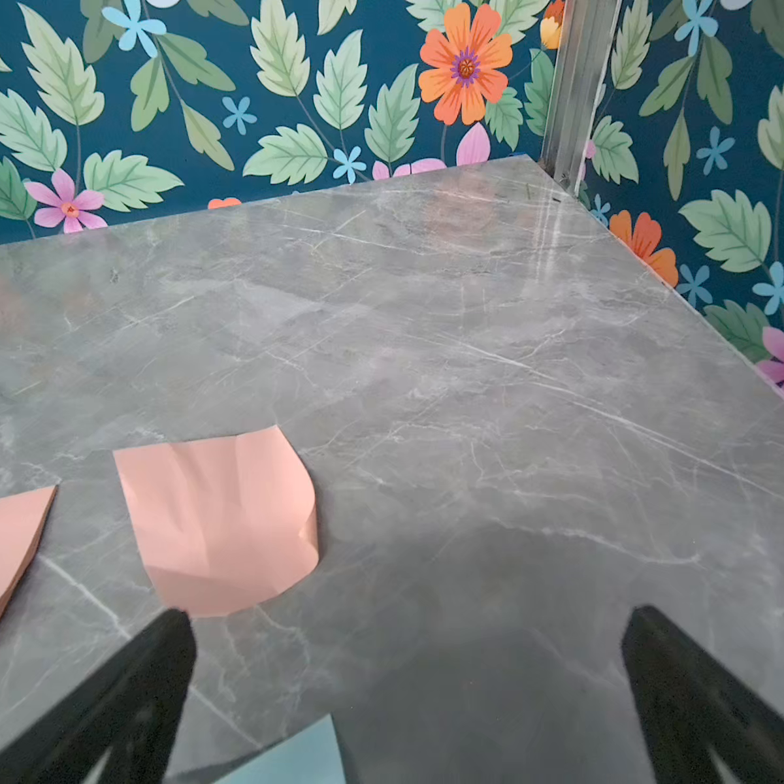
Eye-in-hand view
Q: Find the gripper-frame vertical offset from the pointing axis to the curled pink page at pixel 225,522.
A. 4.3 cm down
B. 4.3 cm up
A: A
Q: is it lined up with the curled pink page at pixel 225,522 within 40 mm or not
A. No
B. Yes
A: A
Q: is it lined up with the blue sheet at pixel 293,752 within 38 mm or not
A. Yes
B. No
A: B
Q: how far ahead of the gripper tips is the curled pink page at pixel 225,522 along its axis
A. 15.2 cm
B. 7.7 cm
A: B
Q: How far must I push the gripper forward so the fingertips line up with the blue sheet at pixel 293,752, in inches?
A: 0.6 in
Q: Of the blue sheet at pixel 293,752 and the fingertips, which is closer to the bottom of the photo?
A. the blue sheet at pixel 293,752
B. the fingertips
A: A
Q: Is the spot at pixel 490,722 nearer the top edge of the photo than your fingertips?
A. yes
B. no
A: B
